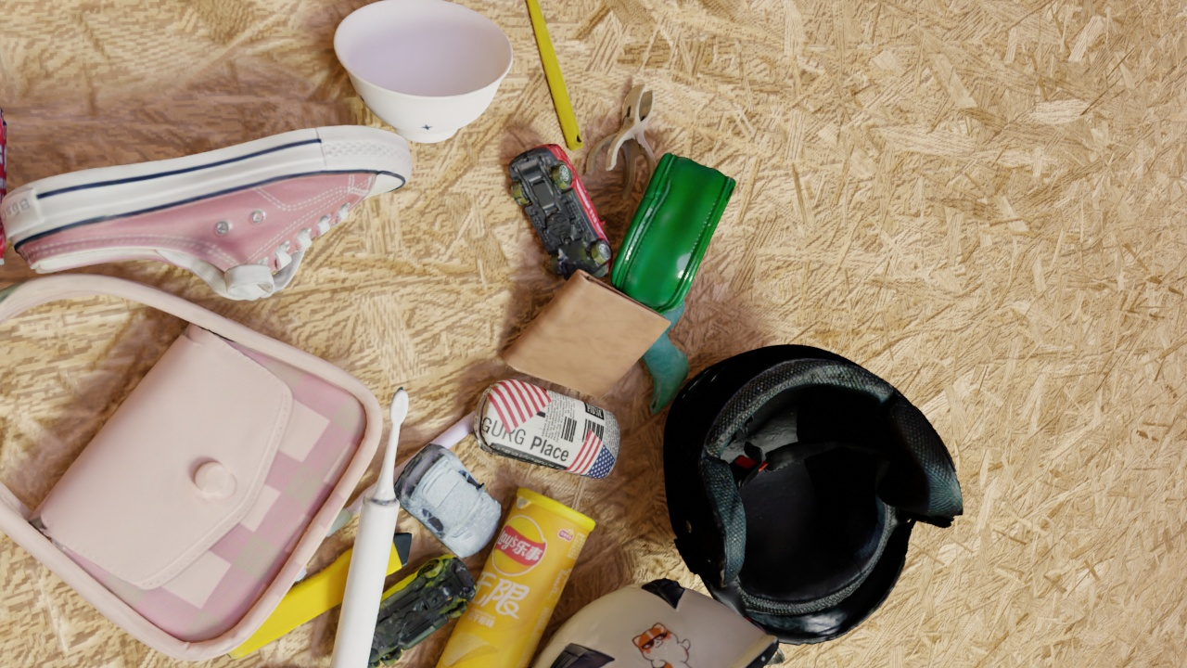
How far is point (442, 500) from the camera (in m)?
0.641
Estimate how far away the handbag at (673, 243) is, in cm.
74.2
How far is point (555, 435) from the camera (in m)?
0.695
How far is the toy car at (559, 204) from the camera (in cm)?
69.8
